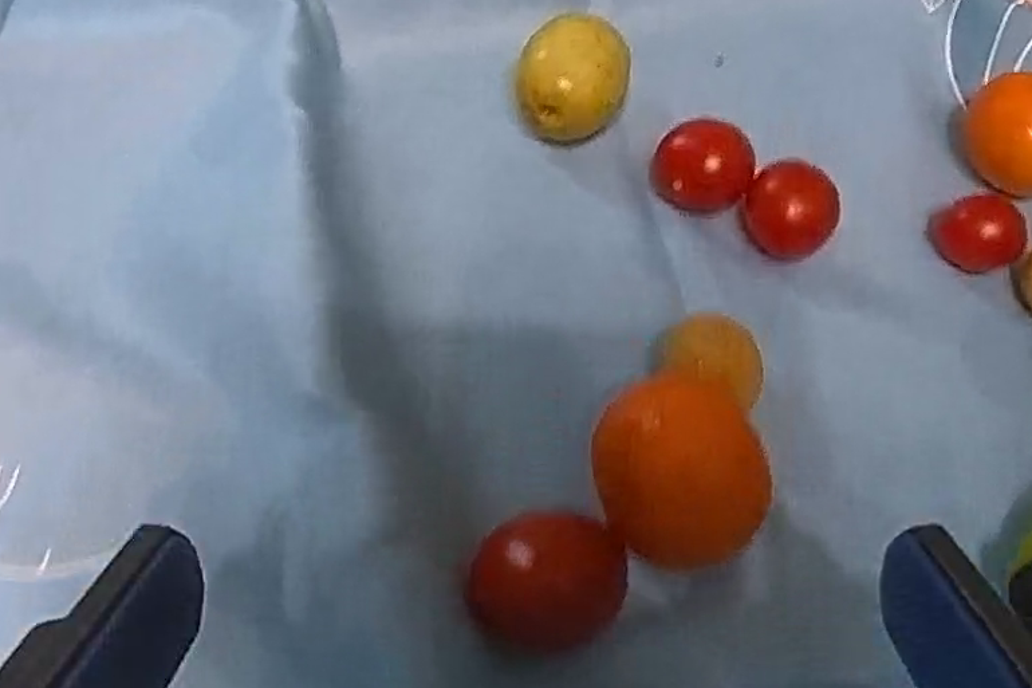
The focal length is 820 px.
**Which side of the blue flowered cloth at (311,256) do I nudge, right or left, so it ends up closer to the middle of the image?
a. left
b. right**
a

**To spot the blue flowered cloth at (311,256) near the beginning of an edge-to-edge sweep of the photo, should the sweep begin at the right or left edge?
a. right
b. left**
b

